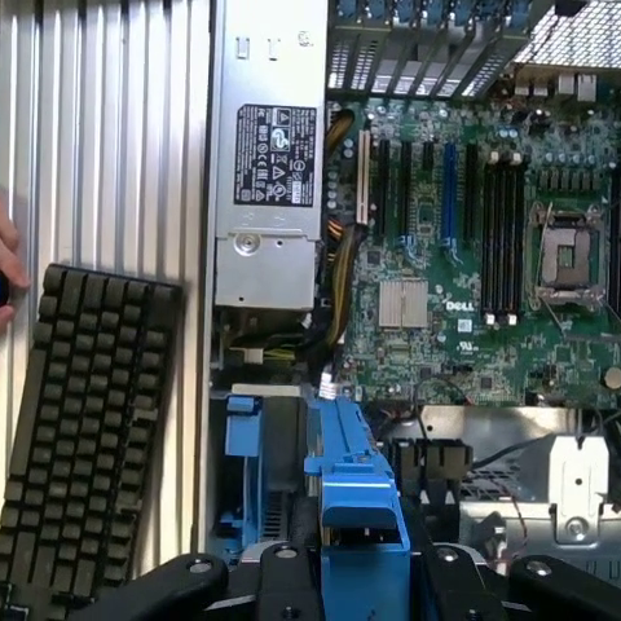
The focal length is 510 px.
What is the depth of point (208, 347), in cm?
32.1
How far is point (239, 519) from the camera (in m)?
0.388
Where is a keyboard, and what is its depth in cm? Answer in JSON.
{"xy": [96, 428], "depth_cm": 45.3}
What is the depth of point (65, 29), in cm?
48.2
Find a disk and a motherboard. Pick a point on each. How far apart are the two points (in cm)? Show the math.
Disk: pixel (353, 497), depth ≈ 10.9 cm
Motherboard: pixel (496, 247), depth ≈ 47.8 cm
Offset across the image ≈ 19.3 cm
Depth offset = 47.8 − 10.9 = 36.9 cm
Distance = √(offset across the image² + depth offset²) = √(19.3² + 36.9²) = 41.6 cm
